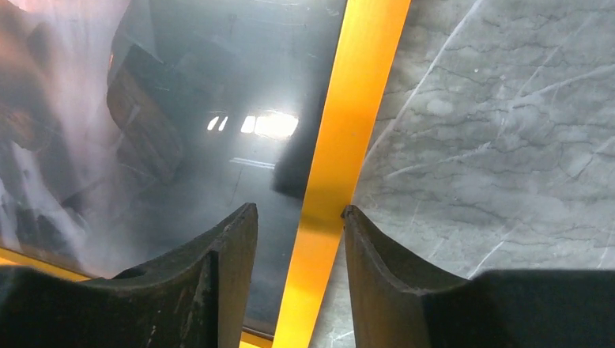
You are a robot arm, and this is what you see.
Operator: The spot at column 195, row 127 vs the spot at column 544, row 83: is the first one farther from the camera?
(A) Yes
(B) No
Robot: (A) Yes
Operator: Check: the spot at column 385, row 31 nearer than 20 centimeters to camera?
(A) Yes
(B) No
Robot: (A) Yes
Operator: Depth to the spot at column 201, row 259, please.
(A) 25.6 centimeters
(B) 14.8 centimeters
(C) 8.5 centimeters
(D) 44.4 centimeters
Robot: (C) 8.5 centimeters
Operator: The spot at column 544, row 83 is how far from the spot at column 585, row 239?
(A) 12.0 centimeters
(B) 7.5 centimeters
Robot: (B) 7.5 centimeters
